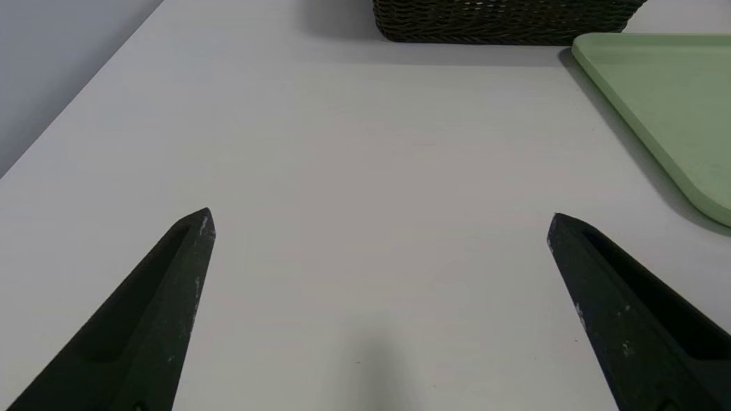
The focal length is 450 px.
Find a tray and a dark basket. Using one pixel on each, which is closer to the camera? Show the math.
Tray: pixel (702, 110), depth ≈ 34.7 cm
Dark basket: pixel (507, 15), depth ≈ 41.0 cm
Comparison: 34.7 < 41.0
Answer: tray
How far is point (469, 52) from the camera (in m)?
0.424
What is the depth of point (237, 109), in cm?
34.7
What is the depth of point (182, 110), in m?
0.347
